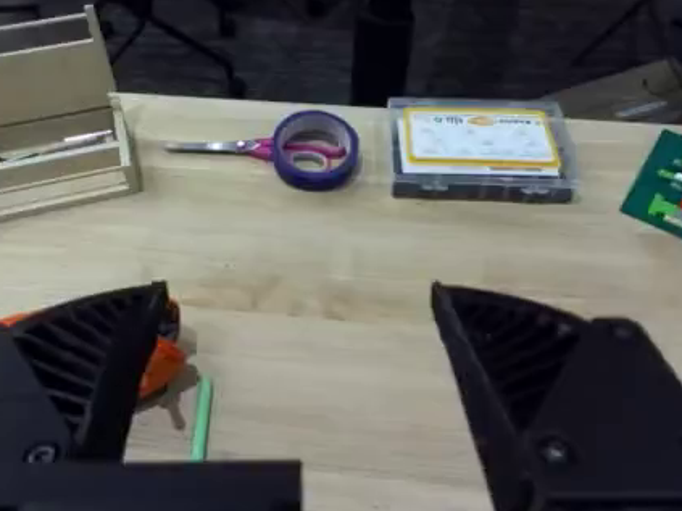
| the green pen at [200, 416] distance from viewpoint | 19 inches |
| depth excess of the surface at [637, 81] over the surface at [21, 52] | 59 inches |
| viewer distance to the surface at [26, 18] | 93 inches |
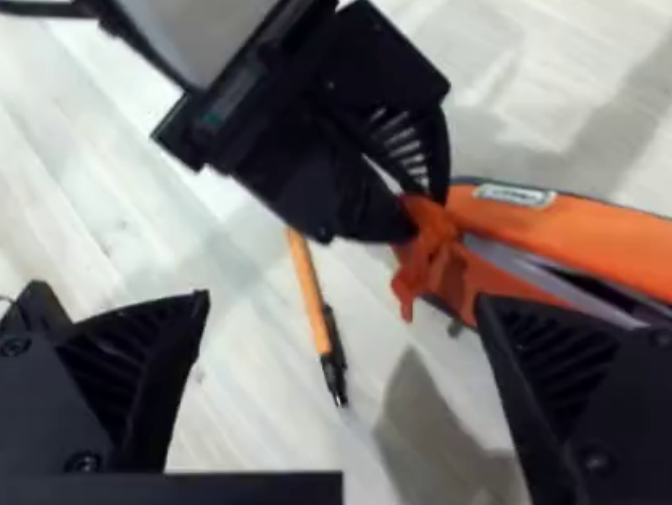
| the bag at [651, 268] distance from viewpoint | 9 inches |
| depth excess of the orange pen at [315, 312] over the surface at [250, 187] | 6 inches |
| viewer distance to the surface at [613, 300] | 9 inches |
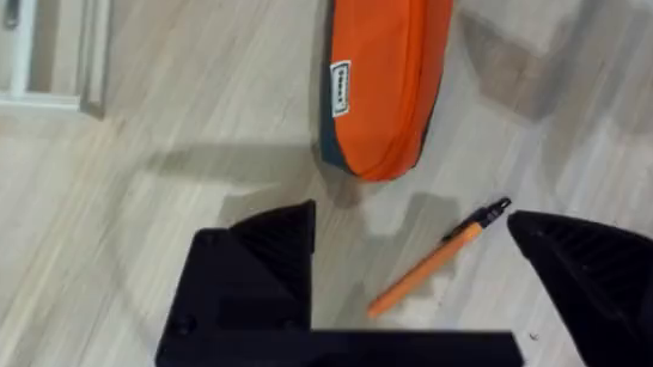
| the surface at [410, 98] distance from viewpoint | 10 inches |
| depth excess of the orange pen at [439, 257] over the bag at [385, 67] | 3 inches |
| viewer distance to the surface at [560, 210] | 15 inches |
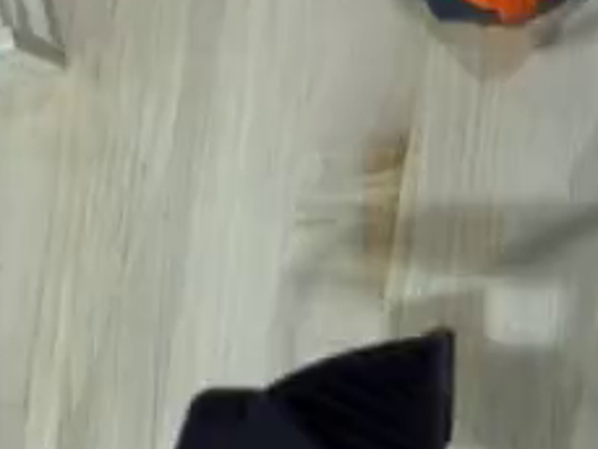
| the surface at [197, 280] distance from viewpoint | 17 inches |
| viewer distance to the surface at [9, 311] | 18 inches |
